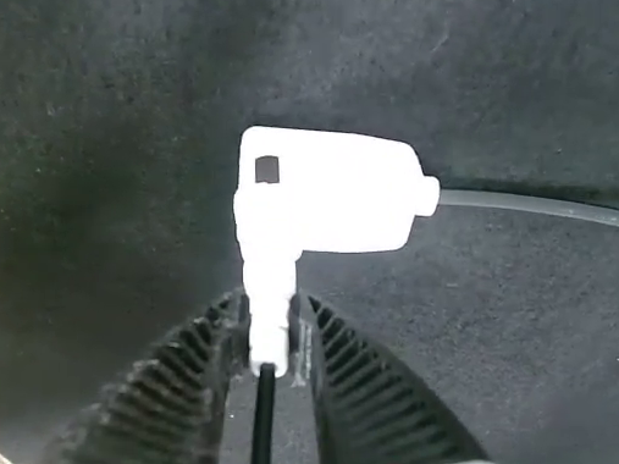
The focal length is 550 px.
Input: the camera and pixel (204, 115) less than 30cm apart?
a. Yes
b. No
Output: a. Yes
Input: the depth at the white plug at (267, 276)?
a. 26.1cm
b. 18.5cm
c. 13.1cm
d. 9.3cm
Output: c. 13.1cm
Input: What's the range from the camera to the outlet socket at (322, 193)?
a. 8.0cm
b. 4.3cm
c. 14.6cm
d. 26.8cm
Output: c. 14.6cm
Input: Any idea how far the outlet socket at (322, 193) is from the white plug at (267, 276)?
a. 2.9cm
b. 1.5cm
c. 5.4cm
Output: a. 2.9cm
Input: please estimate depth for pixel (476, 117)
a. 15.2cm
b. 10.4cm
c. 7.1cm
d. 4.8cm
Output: a. 15.2cm
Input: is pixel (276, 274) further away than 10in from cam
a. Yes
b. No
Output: b. No
